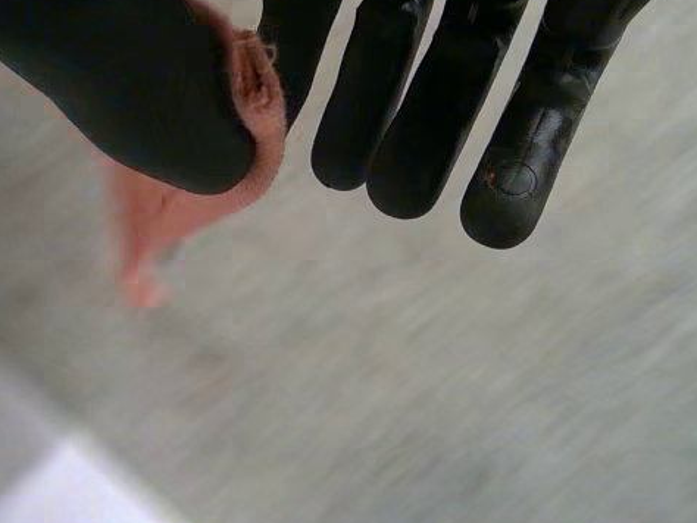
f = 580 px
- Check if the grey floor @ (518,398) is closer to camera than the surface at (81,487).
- nope
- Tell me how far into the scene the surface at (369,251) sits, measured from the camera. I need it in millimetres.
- 619mm
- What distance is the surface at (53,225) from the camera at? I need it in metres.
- 0.591m
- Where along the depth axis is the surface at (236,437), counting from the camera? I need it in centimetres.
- 63.5cm
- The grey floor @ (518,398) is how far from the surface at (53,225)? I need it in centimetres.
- 53.3cm
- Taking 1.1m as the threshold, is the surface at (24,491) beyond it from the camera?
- nope
